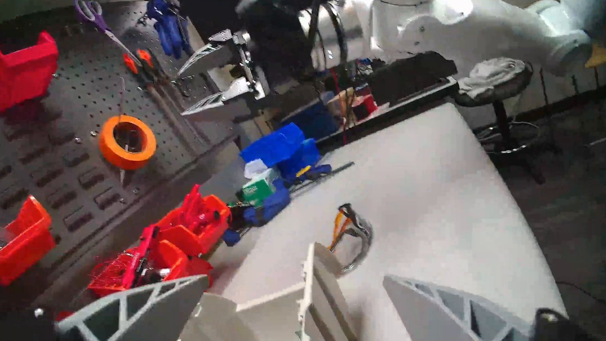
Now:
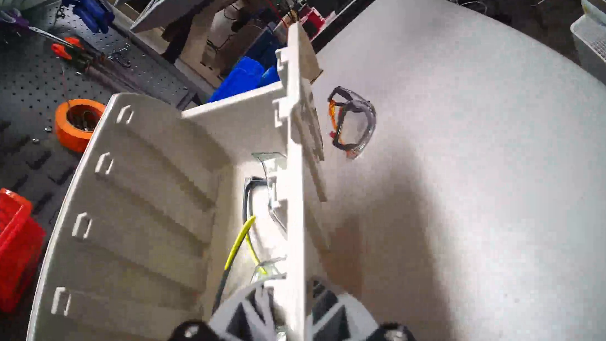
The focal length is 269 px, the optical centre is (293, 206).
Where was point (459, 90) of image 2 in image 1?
[444, 264]
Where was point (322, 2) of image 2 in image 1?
[382, 90]
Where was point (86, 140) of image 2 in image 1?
[122, 158]
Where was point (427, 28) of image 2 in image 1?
[451, 175]
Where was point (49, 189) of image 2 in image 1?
[74, 190]
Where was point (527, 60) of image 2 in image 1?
[515, 265]
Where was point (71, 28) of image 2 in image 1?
[147, 38]
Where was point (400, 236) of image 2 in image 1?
out of view
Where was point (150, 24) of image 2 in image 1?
[199, 116]
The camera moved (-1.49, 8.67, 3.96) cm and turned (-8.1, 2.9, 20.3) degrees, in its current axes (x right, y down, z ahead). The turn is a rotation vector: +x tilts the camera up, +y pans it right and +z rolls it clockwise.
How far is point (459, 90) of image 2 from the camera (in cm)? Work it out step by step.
Match in image 1: (444, 264)
Lens distortion: too large to triangulate
Depth by eye ≈ 26.4 cm
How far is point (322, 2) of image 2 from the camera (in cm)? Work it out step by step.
Match in image 1: (382, 90)
Lens distortion: too large to triangulate
Depth by eye ≈ 92.1 cm
